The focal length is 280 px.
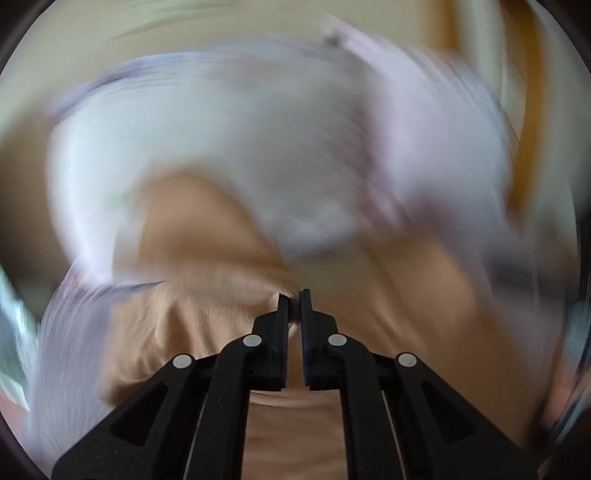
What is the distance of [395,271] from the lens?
1.031ft

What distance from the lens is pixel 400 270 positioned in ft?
1.030

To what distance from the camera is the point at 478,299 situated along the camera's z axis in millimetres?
265

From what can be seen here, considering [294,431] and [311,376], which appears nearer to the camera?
[311,376]

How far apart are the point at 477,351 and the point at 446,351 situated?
4.4cm

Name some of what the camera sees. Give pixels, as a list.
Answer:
- pale lilac bed sheet (66, 369)
- tan garment (207, 236)

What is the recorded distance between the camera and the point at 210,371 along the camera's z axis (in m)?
0.068

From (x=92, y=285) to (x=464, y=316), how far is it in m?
0.521

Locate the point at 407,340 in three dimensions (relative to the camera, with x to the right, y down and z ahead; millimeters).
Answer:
(119, 99, 232)

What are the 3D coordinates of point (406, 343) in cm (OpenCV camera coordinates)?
(11.6, 10.0, 22.9)

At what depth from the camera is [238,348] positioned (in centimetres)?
7.4

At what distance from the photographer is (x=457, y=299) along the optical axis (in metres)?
0.267

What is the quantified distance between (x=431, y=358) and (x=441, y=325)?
4.8 centimetres

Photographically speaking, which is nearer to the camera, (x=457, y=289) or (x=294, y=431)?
(x=294, y=431)

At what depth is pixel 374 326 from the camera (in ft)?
0.815

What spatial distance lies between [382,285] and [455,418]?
259mm

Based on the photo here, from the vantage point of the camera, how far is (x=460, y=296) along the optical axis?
26.9 centimetres
